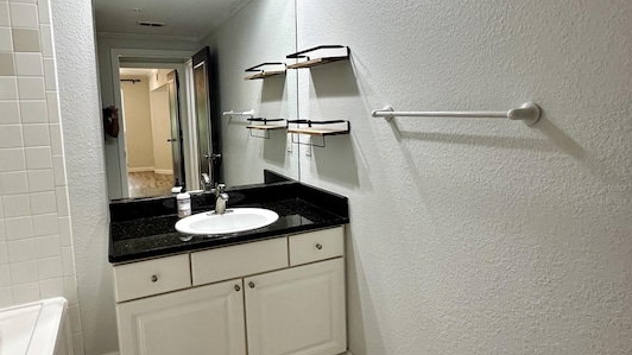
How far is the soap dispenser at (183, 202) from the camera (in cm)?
212.3
